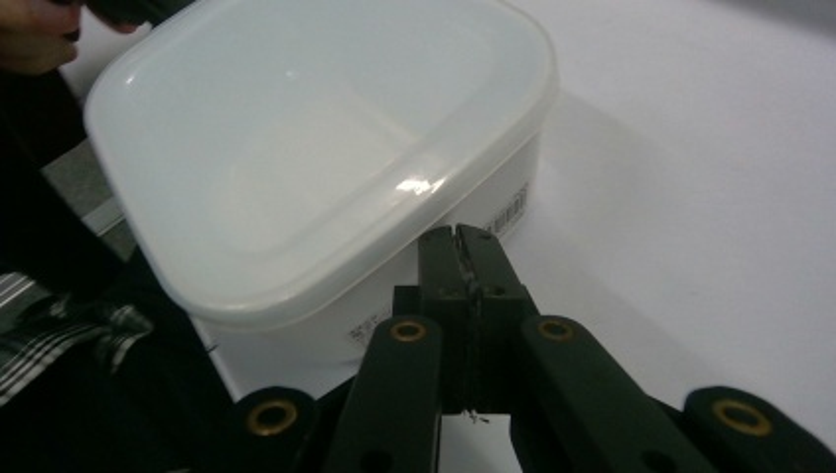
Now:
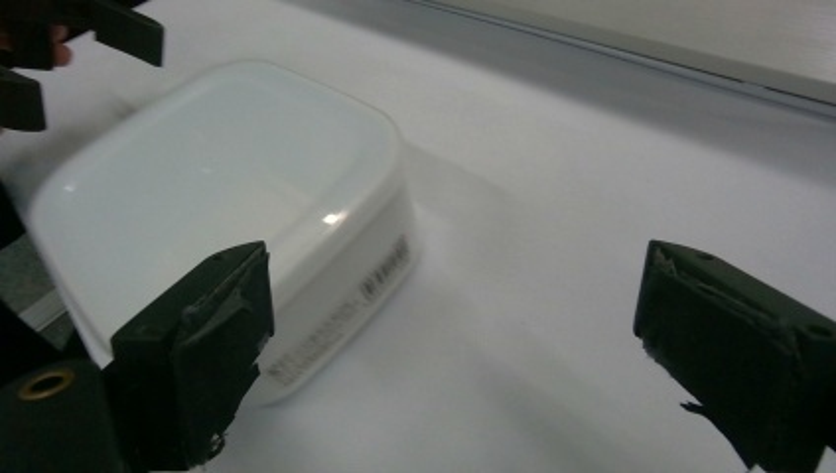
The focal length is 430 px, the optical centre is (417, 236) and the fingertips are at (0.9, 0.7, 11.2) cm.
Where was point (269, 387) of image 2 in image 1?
[348, 347]
